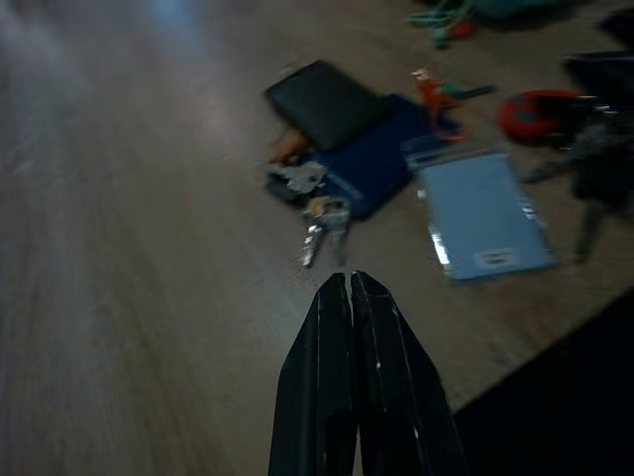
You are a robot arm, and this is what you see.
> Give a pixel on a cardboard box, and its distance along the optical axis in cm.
I can't spot any cardboard box.
> How far from the camera would you say the spot at (x=497, y=295) is? Report lengths in cm.
I'd estimate 22.4 centimeters.
> The spot at (x=382, y=181): more than 10 centimeters from the lens or not?
yes
